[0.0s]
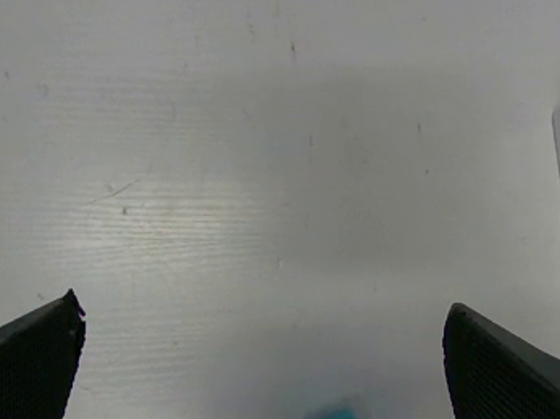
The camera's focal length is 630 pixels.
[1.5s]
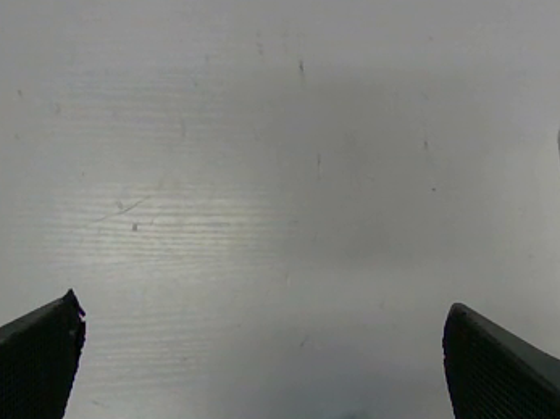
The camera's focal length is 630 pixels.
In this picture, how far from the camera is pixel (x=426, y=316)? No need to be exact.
Depth: 362 millimeters.
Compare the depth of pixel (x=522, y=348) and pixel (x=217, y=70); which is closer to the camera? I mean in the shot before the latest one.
Pixel (x=522, y=348) is closer to the camera.
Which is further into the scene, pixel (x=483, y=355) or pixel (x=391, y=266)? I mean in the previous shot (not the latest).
It's pixel (x=391, y=266).
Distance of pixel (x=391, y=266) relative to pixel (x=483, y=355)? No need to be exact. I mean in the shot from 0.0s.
Around 245 millimeters.
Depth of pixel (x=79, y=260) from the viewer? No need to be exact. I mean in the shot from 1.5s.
Roughly 354 millimeters from the viewpoint.
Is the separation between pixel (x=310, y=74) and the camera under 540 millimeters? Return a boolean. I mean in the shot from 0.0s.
true
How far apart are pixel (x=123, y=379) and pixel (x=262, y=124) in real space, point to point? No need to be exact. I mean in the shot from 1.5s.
Estimated: 165 millimeters.
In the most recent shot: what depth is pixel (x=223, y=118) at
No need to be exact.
Maybe 369 millimeters.
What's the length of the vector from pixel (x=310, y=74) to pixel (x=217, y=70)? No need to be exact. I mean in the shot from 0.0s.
Around 54 millimeters, point to point.
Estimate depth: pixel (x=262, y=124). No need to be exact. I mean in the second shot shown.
I'd say 370 millimeters.
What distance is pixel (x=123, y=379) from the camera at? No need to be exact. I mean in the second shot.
That's 348 millimeters.
